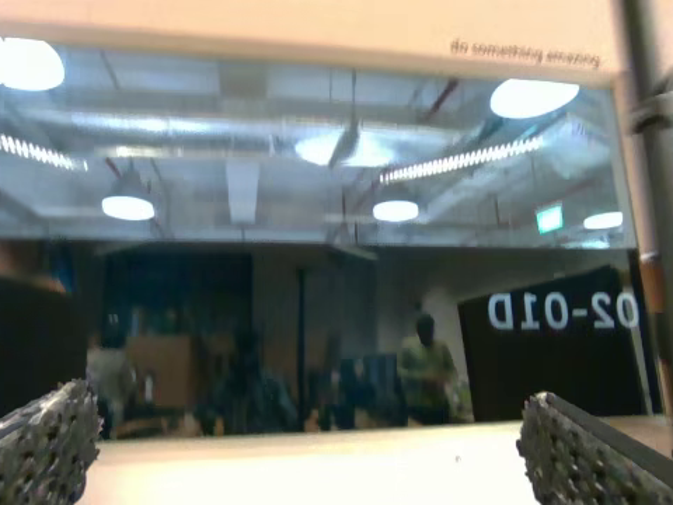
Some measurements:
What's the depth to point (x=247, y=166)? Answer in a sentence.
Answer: The distance between the lens and point (x=247, y=166) is 1.345 metres.
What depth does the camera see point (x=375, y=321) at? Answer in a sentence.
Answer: Measured from the camera, point (x=375, y=321) is 1.104 metres away.
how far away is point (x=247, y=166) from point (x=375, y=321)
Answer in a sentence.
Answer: From point (x=375, y=321) to point (x=247, y=166) it is 0.604 metres.
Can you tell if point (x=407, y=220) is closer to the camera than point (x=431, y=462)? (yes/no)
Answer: no
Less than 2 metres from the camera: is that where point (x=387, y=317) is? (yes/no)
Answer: yes
